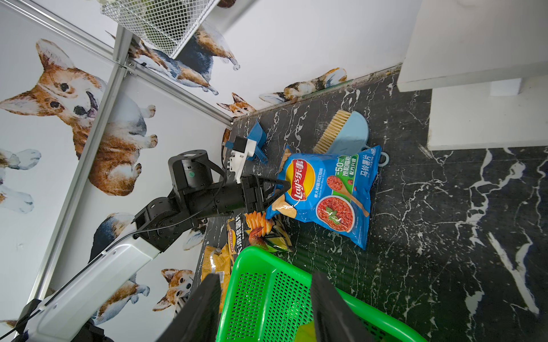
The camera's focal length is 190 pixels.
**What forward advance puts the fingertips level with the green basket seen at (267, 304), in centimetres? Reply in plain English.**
Close to 21.7cm.

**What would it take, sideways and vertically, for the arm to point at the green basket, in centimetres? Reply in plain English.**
About 0.1cm right and 37.8cm down.

